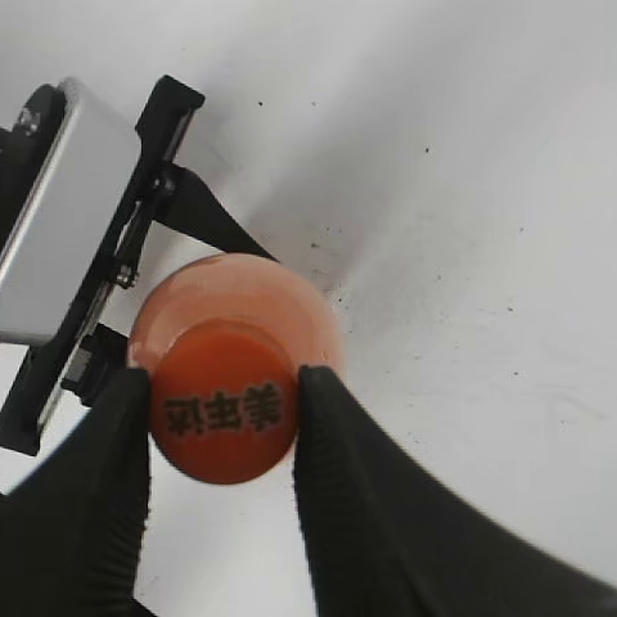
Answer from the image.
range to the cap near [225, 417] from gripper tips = 5 mm
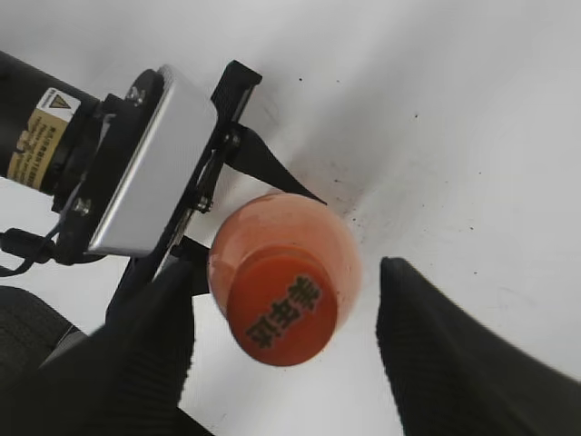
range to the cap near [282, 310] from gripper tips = 7 mm
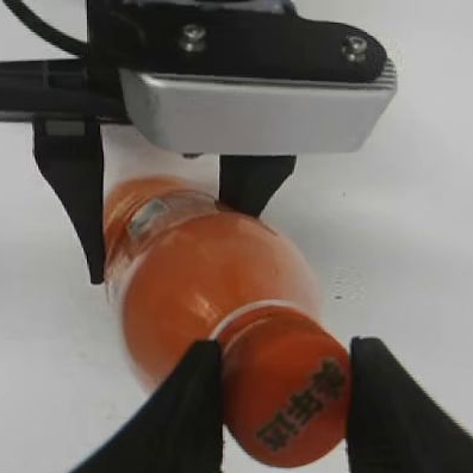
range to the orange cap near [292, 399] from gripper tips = 7 mm
